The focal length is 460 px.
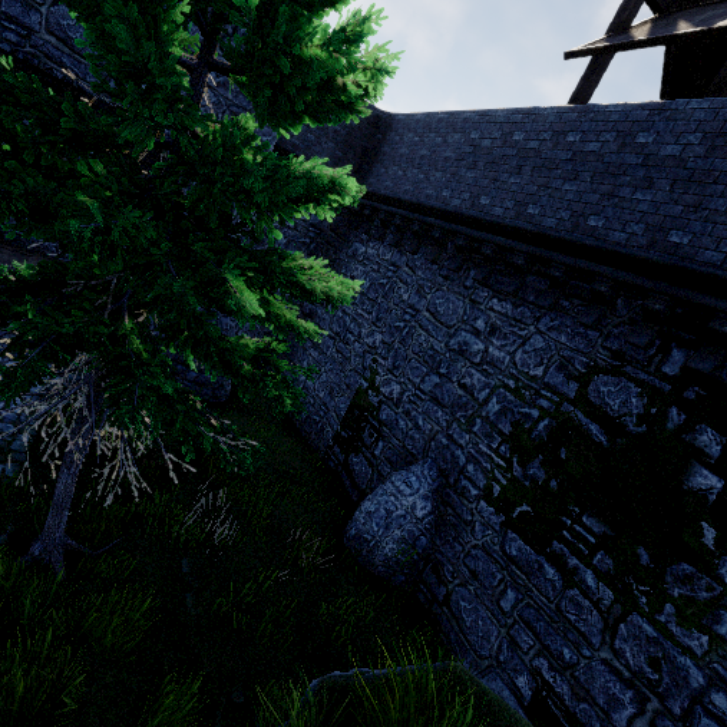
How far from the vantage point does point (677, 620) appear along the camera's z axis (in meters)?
6.54

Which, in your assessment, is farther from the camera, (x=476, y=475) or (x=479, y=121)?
(x=479, y=121)

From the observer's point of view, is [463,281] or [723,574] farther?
[463,281]

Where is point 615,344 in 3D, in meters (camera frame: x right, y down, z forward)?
(4.36, -0.31, 8.27)

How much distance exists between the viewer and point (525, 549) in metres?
8.50

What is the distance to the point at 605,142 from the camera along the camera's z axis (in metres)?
8.93

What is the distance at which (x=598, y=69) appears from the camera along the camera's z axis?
10639 millimetres

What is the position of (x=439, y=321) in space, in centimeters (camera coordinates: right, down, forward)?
(191, -104, 1190)

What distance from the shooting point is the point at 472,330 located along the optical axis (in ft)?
35.9

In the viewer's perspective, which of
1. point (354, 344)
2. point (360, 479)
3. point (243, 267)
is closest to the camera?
point (243, 267)

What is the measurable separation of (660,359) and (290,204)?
651 cm

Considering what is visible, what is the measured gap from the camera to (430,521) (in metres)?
10.2

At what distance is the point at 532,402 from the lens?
9.21m

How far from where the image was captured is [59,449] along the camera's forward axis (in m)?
8.54

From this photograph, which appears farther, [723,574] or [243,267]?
[723,574]

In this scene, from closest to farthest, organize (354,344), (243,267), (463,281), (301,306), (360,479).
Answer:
(243,267) < (463,281) < (360,479) < (354,344) < (301,306)

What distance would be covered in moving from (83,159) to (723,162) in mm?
8639

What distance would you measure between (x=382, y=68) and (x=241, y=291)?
2527mm

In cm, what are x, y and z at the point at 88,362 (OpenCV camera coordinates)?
(-342, -1, 551)

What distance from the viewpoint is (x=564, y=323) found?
9.15 m

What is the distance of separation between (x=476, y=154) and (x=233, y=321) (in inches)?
323

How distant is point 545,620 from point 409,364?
6.53 m

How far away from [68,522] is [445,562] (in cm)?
727
